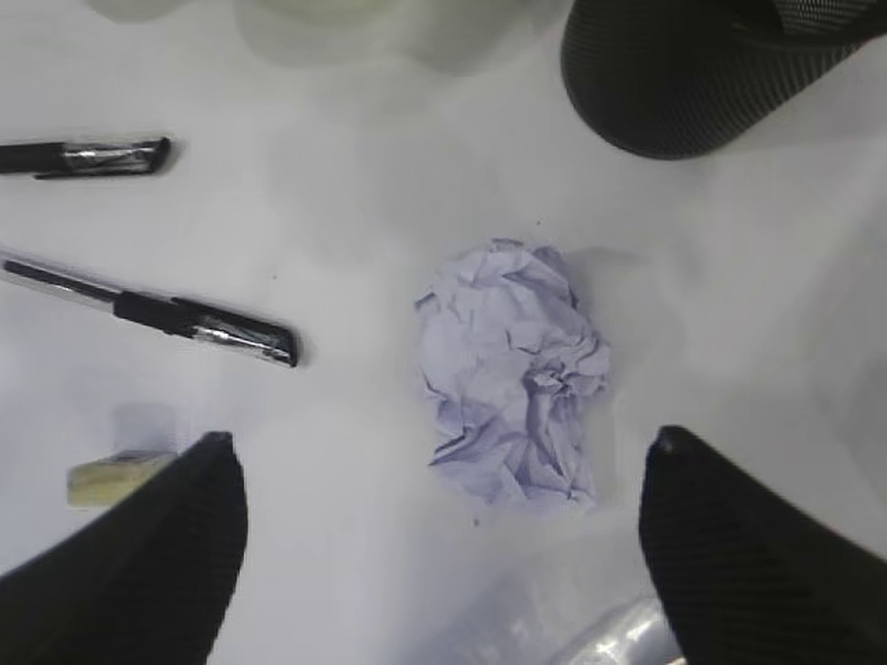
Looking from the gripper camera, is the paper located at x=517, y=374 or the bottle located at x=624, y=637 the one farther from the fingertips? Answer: The bottle.
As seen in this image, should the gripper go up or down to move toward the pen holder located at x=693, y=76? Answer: Up.
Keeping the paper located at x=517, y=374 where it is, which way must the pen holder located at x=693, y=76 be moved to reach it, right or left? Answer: Left.
